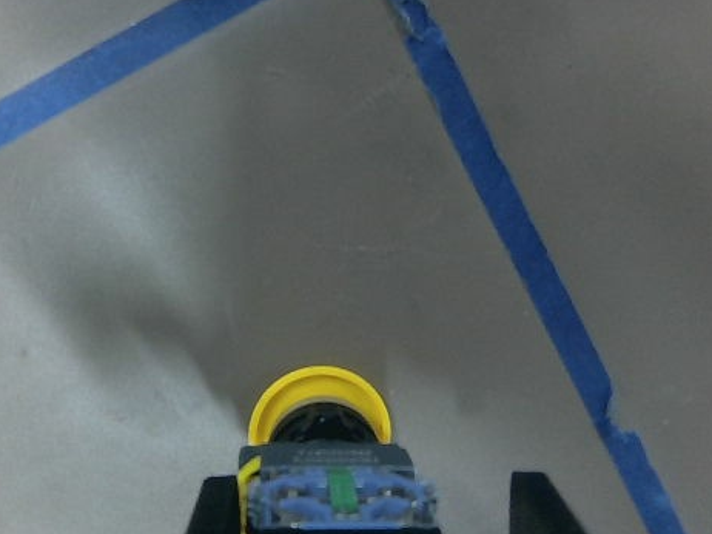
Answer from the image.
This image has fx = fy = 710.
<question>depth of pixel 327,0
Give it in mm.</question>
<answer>181 millimeters</answer>
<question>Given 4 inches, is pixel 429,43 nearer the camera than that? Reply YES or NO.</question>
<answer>NO</answer>
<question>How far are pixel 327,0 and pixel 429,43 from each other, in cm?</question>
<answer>2.9 centimeters</answer>
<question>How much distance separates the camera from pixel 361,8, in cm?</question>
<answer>18.3 centimeters</answer>
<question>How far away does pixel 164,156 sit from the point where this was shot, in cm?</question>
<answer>18.3 centimeters</answer>
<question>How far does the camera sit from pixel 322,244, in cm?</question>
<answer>19.3 centimeters</answer>
